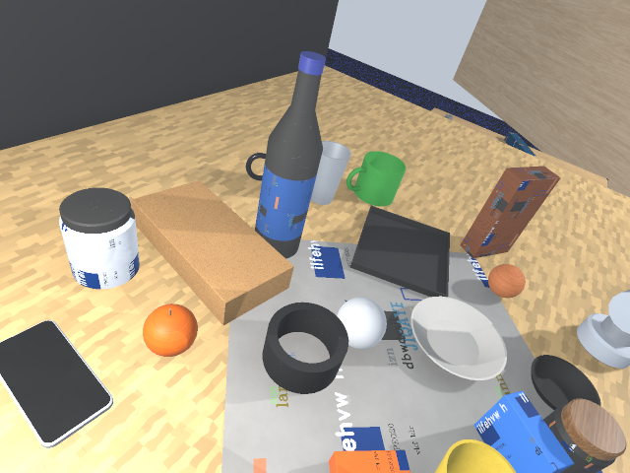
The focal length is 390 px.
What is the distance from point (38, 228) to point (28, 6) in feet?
1.163

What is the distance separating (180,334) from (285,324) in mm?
131

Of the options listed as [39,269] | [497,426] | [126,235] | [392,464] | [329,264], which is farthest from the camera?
[329,264]

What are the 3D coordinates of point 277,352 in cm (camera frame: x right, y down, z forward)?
(-4.3, 13.1, 44.6)

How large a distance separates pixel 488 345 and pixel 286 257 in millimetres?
327

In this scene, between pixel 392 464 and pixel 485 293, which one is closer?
pixel 392 464

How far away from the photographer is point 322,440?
1.413 ft

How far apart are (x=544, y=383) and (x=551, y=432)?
0.505 ft

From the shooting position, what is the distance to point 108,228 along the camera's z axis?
0.461 m

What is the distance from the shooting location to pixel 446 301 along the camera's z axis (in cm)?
60.9

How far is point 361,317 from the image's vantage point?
1.617 feet

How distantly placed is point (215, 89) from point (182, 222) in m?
0.606

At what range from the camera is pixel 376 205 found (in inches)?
31.80

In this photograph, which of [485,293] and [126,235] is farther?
[485,293]

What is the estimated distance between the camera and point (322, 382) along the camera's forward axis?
460mm

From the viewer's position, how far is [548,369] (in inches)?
22.11

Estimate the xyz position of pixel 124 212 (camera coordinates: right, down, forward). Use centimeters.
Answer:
(-22.9, -2.9, 47.5)

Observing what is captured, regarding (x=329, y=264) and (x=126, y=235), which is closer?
(x=126, y=235)

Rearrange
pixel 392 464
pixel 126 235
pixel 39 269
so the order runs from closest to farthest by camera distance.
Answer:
pixel 392 464 < pixel 126 235 < pixel 39 269

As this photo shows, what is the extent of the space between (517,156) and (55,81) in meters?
1.165

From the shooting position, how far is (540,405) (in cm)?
52.5

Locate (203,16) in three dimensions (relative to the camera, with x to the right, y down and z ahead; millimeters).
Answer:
(-256, -503, 902)

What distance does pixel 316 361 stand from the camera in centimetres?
50.4
